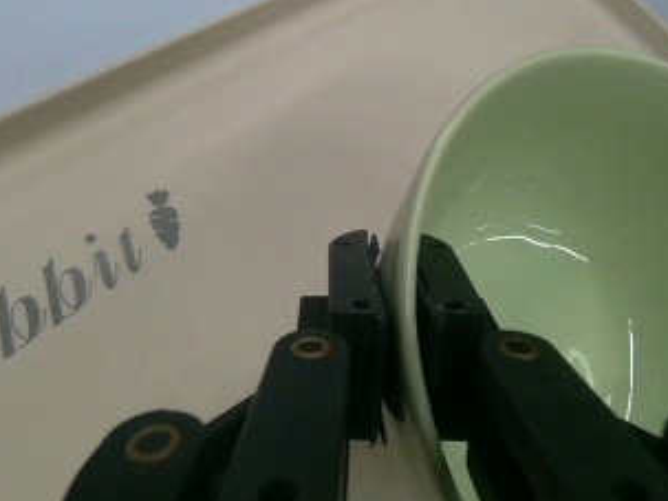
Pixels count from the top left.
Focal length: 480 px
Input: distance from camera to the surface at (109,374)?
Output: Looking through the camera, the surface at (109,374) is about 12.7 centimetres away.
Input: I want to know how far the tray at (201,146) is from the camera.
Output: From the viewpoint of this photo, the tray at (201,146) is 15.7 centimetres away.
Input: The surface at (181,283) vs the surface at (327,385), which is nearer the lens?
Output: The nearer to the camera, of the surface at (181,283) and the surface at (327,385), is the surface at (327,385).
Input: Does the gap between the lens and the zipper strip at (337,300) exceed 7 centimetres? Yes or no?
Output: I can't spot any zipper strip.
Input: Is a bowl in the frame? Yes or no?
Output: Yes
